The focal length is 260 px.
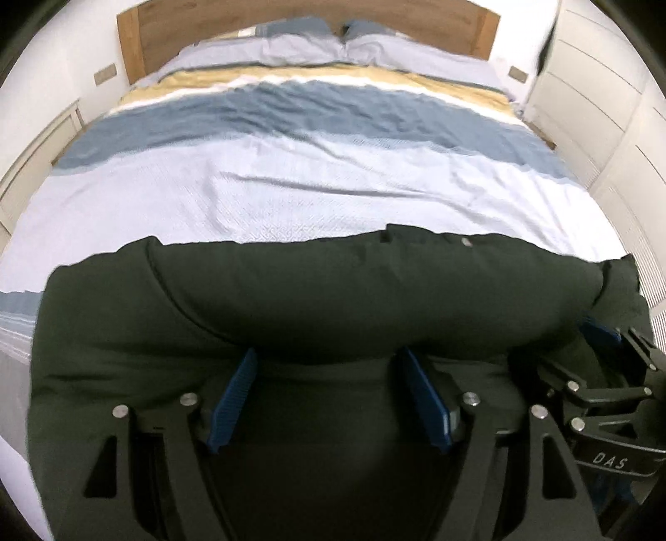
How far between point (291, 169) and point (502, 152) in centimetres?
47.8

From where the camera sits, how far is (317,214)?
10.95 inches

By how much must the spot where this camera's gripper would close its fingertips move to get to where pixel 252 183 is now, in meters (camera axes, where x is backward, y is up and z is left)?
(-0.168, 0.157, 0.097)

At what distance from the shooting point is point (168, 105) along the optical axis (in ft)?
1.515

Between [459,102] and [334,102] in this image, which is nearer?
[334,102]

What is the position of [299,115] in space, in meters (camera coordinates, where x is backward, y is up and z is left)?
(-0.405, 0.307, 0.057)

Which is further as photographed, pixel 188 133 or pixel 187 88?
pixel 187 88

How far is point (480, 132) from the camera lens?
1.538ft

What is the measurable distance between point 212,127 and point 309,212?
0.307 m

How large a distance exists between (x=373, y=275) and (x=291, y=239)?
0.175 m

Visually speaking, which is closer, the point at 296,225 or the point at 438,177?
the point at 296,225

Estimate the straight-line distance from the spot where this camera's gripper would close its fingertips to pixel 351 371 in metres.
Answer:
0.021

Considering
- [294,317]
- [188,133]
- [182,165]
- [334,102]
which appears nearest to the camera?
[294,317]

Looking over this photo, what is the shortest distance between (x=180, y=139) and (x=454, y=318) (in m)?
0.507

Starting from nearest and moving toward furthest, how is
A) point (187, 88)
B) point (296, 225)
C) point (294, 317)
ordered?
1. point (294, 317)
2. point (296, 225)
3. point (187, 88)

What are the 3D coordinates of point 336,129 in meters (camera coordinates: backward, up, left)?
(-0.384, 0.257, -0.012)

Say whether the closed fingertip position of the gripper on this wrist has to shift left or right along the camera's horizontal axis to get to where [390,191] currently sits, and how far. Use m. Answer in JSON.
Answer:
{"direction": "right", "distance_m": 0.079}

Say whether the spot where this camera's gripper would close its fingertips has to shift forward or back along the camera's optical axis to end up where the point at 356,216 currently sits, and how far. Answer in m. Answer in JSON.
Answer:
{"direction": "forward", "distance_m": 0.150}

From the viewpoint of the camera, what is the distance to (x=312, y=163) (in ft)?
1.070

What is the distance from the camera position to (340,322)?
0.316 feet

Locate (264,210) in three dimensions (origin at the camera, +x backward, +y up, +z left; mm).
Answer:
(-276, 78, 73)

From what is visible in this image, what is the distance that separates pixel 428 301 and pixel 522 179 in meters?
0.491

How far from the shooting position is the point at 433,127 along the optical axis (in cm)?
43.1

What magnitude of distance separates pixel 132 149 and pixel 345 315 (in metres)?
0.547

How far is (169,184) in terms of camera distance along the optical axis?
11.64 inches

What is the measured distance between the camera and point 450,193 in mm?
319

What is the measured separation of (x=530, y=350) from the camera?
0.102 m
